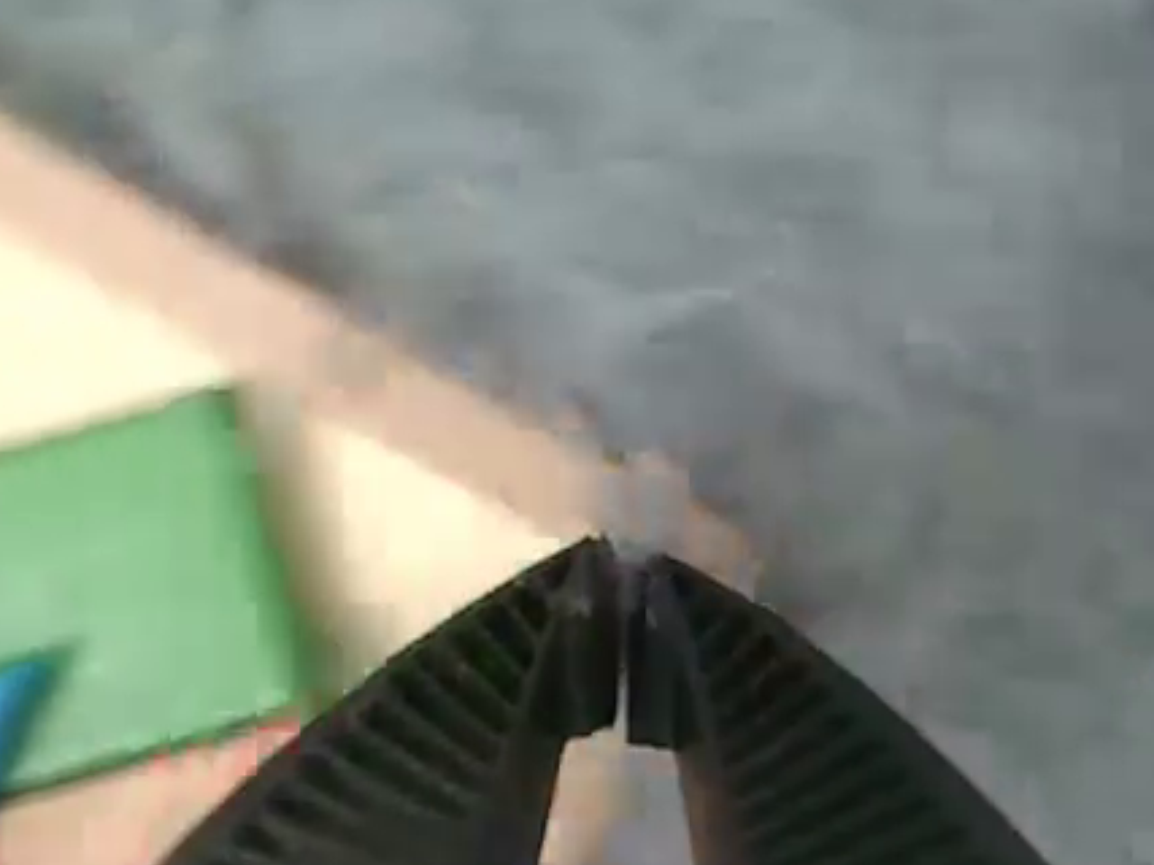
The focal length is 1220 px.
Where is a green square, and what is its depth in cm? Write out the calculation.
Pixel: (109, 577)
Edge pixels: (68, 434), (160, 750)
Apparent size = sqrt((160 - 68)^2 + (750 - 434)^2) = 329 px
Real size: about 3.6 cm
Depth = focal length * real size / apparent size = 1220 * 3.6 / 329 = 13.3 cm
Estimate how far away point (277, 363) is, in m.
0.14
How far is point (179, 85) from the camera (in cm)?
14.3
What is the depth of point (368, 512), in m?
0.14
